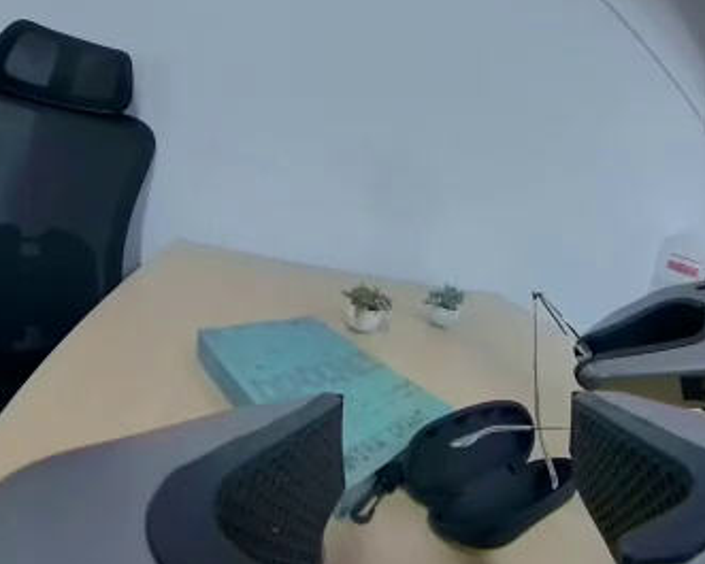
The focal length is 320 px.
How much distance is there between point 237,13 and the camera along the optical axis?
691 mm

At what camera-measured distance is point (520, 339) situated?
685 millimetres

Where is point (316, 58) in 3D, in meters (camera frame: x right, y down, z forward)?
(-0.131, -0.587, 0.764)

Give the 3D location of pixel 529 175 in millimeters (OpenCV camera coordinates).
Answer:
(626, -385, 993)

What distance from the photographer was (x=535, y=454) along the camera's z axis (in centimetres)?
32.2

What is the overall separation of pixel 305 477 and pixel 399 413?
0.854ft

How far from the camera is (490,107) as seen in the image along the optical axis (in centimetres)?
88.4

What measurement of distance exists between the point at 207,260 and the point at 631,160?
1.746 meters

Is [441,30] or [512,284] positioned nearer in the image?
[441,30]

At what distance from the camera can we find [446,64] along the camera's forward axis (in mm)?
817

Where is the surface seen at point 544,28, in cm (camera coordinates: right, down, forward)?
(64.2, -93.5, 80.4)

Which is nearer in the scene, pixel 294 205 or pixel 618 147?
pixel 294 205

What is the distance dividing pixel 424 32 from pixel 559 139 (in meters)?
0.654

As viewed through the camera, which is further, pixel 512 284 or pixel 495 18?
pixel 512 284

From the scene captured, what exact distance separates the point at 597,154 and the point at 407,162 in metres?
0.894

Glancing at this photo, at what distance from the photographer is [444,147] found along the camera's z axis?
2.974 ft

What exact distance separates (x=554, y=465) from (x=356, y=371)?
0.796 feet

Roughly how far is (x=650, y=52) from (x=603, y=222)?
99.4 cm

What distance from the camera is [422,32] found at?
772 mm

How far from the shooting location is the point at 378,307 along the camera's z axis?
0.551m

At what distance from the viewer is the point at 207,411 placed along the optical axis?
322 millimetres

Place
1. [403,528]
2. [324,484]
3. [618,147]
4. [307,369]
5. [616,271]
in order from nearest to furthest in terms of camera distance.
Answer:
1. [324,484]
2. [403,528]
3. [307,369]
4. [618,147]
5. [616,271]

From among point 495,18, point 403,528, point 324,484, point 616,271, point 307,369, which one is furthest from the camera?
point 616,271
